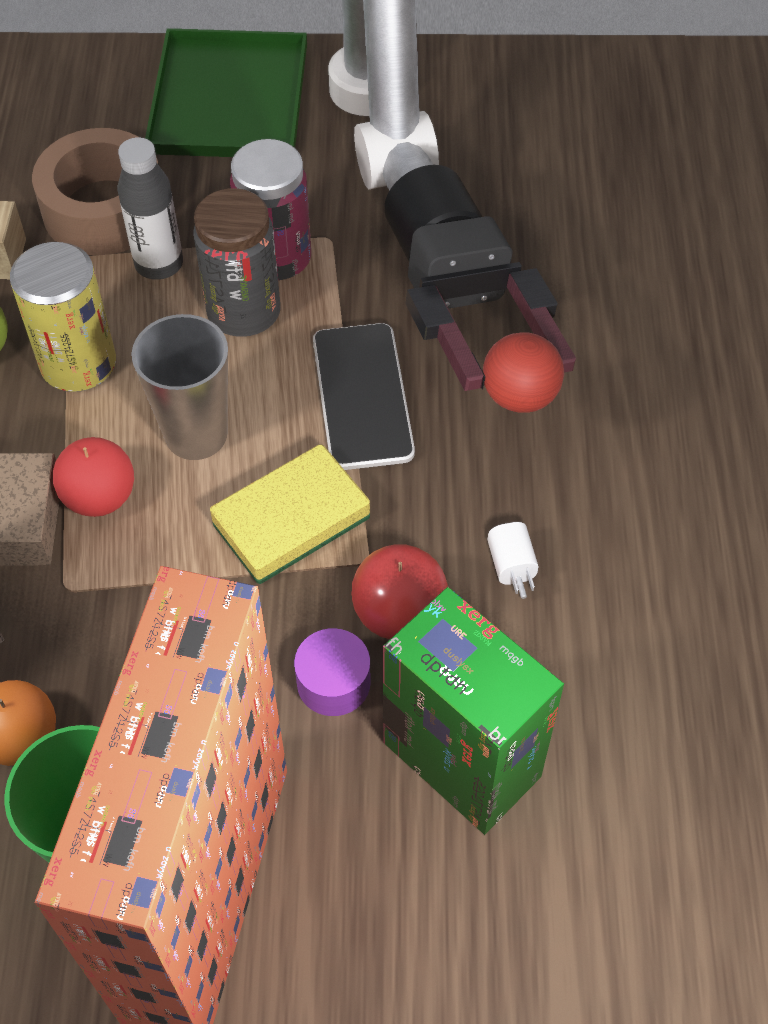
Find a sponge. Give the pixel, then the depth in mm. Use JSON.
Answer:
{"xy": [290, 513], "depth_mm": 1117}

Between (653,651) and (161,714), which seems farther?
(653,651)

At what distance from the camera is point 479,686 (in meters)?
0.894

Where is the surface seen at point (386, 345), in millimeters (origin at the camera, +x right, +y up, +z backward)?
(2, 144, -1230)

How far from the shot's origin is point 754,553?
113.0 cm

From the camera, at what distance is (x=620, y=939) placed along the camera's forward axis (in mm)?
968

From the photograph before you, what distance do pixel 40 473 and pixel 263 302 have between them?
24.1cm

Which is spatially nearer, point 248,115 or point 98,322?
point 98,322

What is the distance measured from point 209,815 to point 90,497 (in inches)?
15.11

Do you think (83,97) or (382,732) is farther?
(83,97)

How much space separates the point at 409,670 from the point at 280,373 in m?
0.404

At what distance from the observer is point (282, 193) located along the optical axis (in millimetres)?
1189

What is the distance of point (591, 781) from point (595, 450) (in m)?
0.293

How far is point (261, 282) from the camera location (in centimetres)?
119.1

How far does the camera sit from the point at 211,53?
4.732 ft

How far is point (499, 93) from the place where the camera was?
1414mm

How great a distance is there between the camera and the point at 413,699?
933 mm

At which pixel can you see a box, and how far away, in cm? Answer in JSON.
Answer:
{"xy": [172, 806], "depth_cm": 72.9}

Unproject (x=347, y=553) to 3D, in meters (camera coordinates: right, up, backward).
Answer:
(-0.029, -0.033, -1.128)
